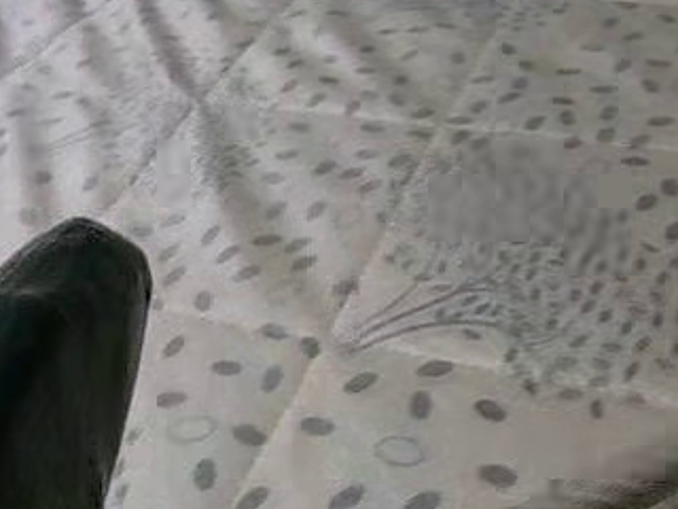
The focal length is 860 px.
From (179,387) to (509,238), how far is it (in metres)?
0.105

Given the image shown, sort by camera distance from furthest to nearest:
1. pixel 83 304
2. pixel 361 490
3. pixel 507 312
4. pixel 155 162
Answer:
pixel 155 162 → pixel 507 312 → pixel 361 490 → pixel 83 304

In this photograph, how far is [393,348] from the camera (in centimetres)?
23.1

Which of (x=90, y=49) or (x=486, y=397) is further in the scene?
(x=90, y=49)

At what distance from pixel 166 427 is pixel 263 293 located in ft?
0.167

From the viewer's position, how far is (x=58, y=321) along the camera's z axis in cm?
7.6

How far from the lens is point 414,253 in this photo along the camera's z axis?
0.844 feet

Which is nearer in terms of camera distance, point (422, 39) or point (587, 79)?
point (587, 79)

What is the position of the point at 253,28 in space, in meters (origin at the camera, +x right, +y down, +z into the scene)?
(-0.038, -0.100, 0.379)

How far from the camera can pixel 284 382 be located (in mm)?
227

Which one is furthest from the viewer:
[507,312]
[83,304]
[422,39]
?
[422,39]

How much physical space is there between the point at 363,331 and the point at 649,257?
0.085 meters

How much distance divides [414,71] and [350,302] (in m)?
0.126

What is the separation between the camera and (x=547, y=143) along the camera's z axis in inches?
11.38

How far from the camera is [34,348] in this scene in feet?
0.234

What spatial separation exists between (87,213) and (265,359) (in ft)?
0.322

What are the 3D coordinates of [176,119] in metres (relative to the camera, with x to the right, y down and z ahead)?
(-0.062, -0.052, 0.331)

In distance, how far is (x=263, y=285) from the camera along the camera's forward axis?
10.08 inches

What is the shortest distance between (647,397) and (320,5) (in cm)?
24.8

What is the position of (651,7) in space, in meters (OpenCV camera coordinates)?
(0.129, -0.102, 0.347)

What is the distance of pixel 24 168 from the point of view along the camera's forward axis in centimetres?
31.8

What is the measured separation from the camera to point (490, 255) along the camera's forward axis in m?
0.252

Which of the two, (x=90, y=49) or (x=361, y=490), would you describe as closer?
(x=361, y=490)
